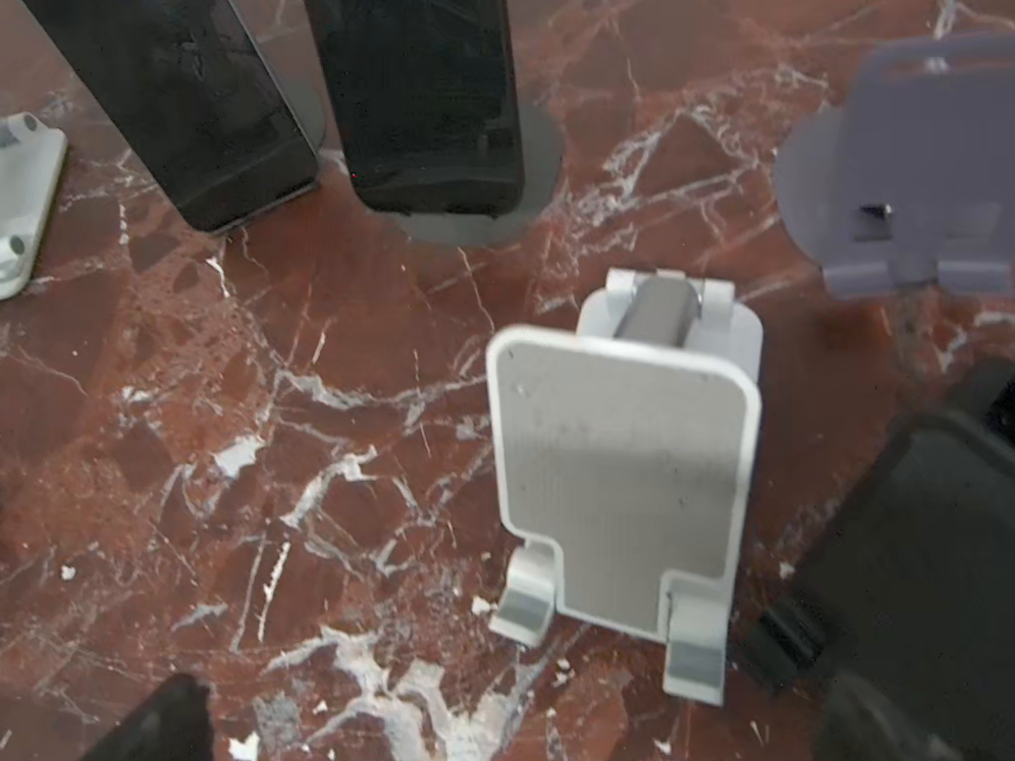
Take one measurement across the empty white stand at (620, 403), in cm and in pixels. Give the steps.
Real size: about 10.9 cm
Opposite edges: (590, 622), (639, 273)
Size in the image = sqrt((639 - 590)^2 + (622 - 273)^2) = 352 px
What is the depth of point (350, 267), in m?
0.31
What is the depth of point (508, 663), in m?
0.22
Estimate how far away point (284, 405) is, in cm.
28.7
